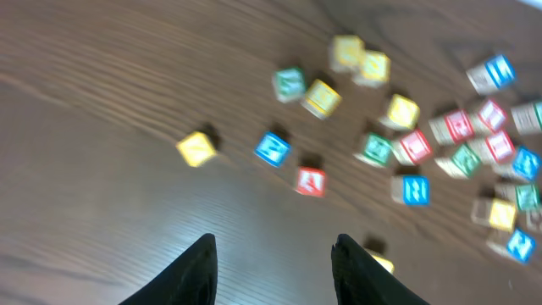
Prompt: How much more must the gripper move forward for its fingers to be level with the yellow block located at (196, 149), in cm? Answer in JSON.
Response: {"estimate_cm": 21.2}

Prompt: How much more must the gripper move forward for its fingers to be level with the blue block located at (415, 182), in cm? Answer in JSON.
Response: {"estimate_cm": 20.6}

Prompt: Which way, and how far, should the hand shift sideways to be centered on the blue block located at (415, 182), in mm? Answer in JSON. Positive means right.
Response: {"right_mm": 169}

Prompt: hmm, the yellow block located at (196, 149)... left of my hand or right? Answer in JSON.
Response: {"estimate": "left"}

